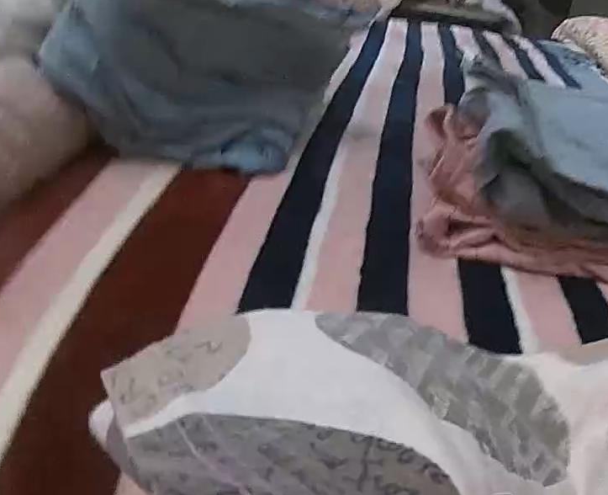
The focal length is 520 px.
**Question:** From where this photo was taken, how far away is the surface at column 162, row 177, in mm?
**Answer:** 449

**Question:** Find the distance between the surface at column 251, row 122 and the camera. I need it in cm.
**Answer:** 47.1

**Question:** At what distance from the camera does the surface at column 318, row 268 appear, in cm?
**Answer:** 33.8

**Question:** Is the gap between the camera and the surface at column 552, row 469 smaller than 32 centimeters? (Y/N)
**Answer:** Y.

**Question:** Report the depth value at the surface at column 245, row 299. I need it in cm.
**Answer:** 31.3

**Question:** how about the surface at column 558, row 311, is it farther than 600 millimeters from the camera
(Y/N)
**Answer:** N.

